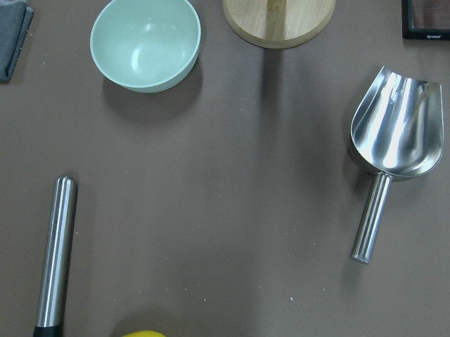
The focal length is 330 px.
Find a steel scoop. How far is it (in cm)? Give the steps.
Position in the image: (397, 134)
Opposite edges: (363, 164), (436, 164)
Size in the image = 436 - 363 = 73 px
True size ≈ 7.4 cm
Distance = focal length * true size / size in the image = 330 * 7.4 / 73 = 33.5 cm
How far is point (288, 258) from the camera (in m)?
0.369
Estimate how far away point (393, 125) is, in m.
0.368
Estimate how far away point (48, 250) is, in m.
0.378
